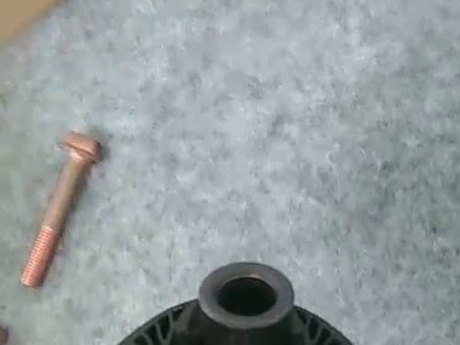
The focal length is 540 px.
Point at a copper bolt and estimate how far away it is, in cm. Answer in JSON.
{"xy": [84, 149], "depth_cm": 25.2}
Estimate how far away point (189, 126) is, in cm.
25.5
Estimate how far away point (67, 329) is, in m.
0.249
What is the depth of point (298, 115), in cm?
24.1
